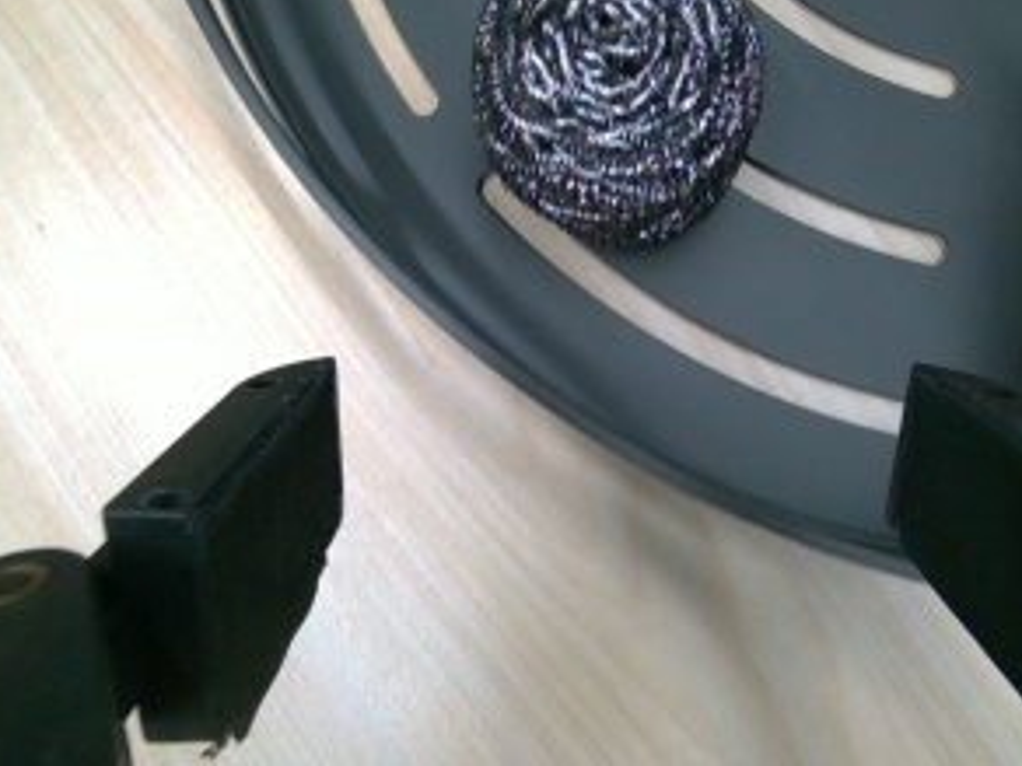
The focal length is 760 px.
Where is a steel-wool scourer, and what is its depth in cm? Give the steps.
Position in the image: (614, 85)
Endpoints: (474, 87), (761, 87)
Span in pixels = 761 - 474 = 287 px
Real span ≈ 5.7 cm
Distance = focal length × real span / span in pixels = 760 × 5.7 / 287 = 15.1 cm
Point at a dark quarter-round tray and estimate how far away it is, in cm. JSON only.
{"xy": [925, 33], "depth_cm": 18.3}
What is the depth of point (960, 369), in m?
0.176
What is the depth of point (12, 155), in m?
0.187
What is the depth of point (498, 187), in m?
0.183
